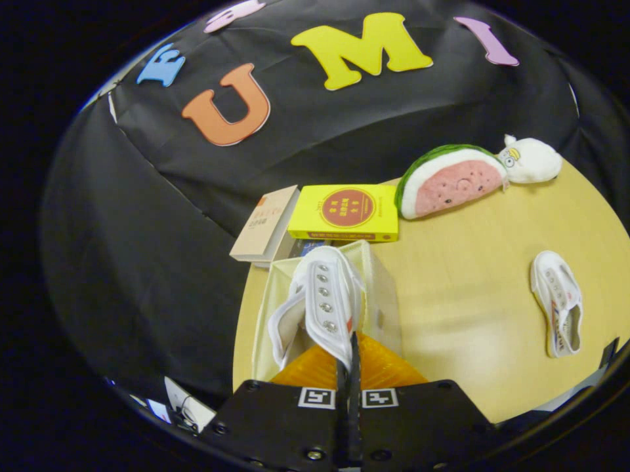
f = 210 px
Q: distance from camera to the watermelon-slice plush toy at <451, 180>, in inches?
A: About 14.6 in
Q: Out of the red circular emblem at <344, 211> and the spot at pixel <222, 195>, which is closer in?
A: The red circular emblem at <344, 211>
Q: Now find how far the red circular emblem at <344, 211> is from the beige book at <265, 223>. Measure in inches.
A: About 9.1 in
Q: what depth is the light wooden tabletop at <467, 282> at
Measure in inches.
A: About 12.4 in
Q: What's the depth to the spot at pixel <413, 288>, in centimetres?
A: About 37.9 cm
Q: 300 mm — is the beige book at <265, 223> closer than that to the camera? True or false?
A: False
